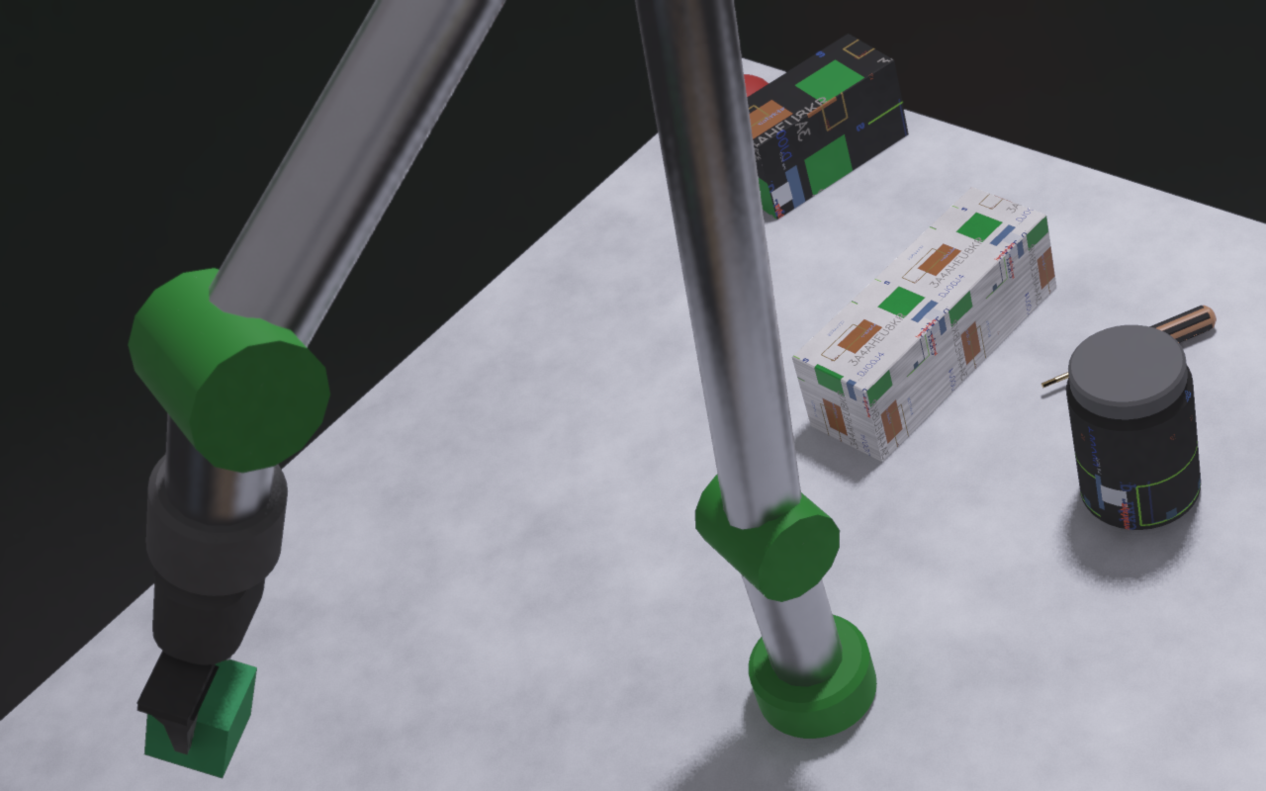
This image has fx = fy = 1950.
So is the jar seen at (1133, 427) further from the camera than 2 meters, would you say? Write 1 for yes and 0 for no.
0

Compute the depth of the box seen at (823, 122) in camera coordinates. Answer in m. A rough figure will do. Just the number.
1.5

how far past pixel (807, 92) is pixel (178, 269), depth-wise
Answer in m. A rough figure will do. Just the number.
1.2

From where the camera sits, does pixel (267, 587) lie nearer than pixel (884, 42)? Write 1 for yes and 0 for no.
1

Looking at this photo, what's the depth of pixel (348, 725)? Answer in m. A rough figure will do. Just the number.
1.3

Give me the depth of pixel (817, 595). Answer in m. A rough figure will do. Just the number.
1.1

